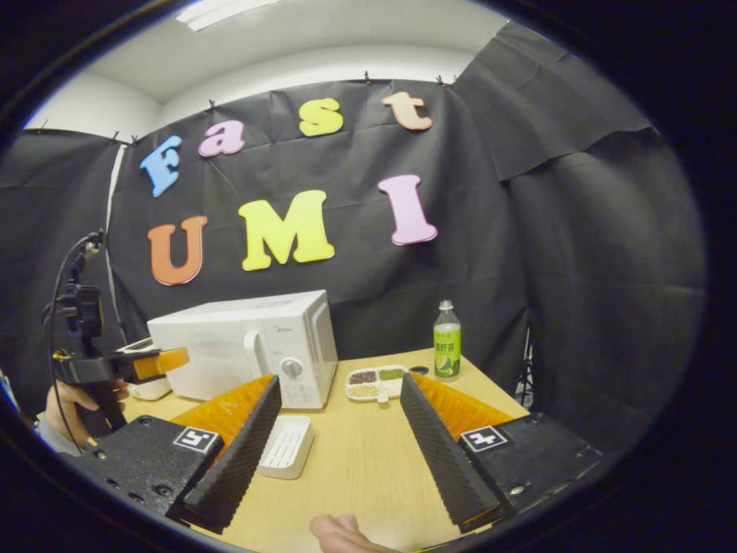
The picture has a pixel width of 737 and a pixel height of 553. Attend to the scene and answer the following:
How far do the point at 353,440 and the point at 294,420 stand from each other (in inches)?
4.47

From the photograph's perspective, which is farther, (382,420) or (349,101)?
(349,101)

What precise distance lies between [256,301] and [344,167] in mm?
658

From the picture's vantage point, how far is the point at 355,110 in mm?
884

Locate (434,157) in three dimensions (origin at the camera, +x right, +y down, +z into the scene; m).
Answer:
(0.286, -0.545, 0.873)

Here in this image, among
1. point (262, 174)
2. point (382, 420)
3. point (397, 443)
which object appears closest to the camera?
point (397, 443)

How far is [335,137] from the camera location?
0.879m

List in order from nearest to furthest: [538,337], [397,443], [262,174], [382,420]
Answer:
1. [397,443]
2. [382,420]
3. [538,337]
4. [262,174]

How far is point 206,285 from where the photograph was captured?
2.767 ft

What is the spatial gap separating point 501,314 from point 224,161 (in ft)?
4.493

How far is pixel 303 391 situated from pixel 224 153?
3.649 ft

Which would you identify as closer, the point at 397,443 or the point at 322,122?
the point at 397,443

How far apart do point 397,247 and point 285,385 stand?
0.635 metres

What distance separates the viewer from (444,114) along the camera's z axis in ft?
2.863

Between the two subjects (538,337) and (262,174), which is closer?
(538,337)

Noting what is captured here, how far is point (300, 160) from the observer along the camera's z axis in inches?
34.41

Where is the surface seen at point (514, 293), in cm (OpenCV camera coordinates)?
(58.6, 7.3, 85.9)

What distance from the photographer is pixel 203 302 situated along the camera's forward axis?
2.759ft

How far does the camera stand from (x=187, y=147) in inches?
31.45

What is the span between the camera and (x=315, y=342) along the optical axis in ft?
1.563

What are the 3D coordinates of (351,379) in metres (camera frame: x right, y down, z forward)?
(-0.037, 0.294, 0.575)

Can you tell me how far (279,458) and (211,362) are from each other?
11.33 inches

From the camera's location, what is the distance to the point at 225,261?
33.54 inches
